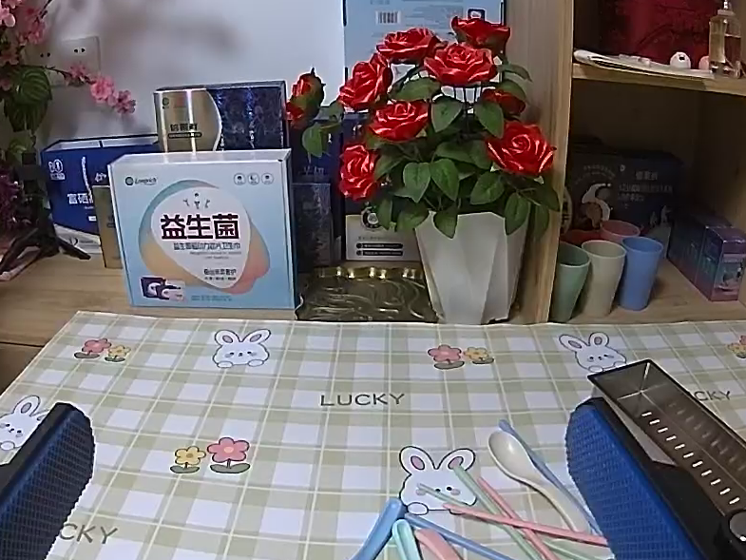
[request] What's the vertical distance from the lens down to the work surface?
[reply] 15.5 inches
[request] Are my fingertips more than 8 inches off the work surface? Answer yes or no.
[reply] yes
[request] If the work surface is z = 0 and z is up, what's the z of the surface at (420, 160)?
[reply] 9.4 inches
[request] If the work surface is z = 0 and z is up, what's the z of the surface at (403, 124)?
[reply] 11.2 inches
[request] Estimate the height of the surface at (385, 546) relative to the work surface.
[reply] 0.0 inches
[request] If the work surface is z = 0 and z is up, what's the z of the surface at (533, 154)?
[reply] 9.9 inches
